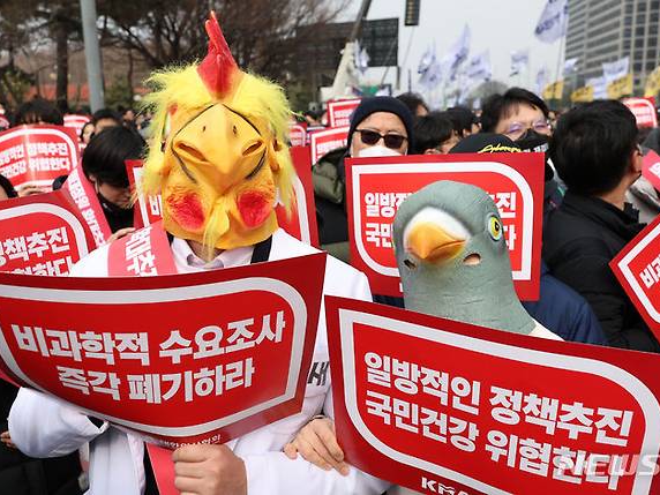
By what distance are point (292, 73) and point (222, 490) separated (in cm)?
3446

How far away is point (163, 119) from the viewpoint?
1.61 metres

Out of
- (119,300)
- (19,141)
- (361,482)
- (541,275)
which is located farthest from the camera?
(19,141)

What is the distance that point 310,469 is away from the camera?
1.39 metres

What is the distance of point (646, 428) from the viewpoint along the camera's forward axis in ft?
3.41

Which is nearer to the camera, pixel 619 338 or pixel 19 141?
pixel 619 338

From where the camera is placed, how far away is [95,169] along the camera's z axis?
3255 mm

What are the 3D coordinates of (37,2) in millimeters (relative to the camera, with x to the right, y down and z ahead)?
(-9822, -8215, 19956)

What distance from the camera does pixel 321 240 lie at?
3.03m

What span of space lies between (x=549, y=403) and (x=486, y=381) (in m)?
0.12

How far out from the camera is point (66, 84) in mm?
24263

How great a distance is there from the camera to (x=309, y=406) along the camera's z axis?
1.50 m

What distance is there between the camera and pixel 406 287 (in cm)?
148

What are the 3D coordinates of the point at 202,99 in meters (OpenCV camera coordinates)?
(-0.32, -0.37, 1.50)

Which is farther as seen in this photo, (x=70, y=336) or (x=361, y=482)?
(x=361, y=482)

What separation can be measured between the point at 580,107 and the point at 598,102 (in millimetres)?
97

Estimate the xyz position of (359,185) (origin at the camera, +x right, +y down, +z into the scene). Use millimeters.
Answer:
(110, -232, 2204)

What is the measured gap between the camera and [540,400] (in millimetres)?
1087

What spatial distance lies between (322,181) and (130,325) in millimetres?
2111

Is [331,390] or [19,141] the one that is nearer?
[331,390]

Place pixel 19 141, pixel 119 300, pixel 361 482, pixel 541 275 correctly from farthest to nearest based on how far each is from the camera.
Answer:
1. pixel 19 141
2. pixel 541 275
3. pixel 361 482
4. pixel 119 300

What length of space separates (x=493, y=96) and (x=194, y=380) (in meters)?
3.84

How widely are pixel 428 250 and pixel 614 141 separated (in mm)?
1393
